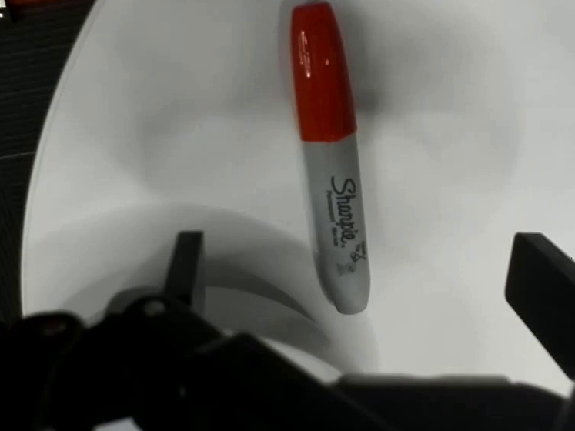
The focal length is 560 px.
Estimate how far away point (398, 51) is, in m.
0.224
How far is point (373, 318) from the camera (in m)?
0.280
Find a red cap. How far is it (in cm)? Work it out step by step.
Pixel: (324, 100)
Opposite edges: (312, 2), (329, 142)
Apparent size = sqrt((329 - 312)^2 + (142 - 2)^2) = 141 px
Real size ≈ 5.2 cm
Depth = focal length * real size / apparent size = 560 * 5.2 / 141 = 20.7 cm
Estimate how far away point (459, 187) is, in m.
0.250
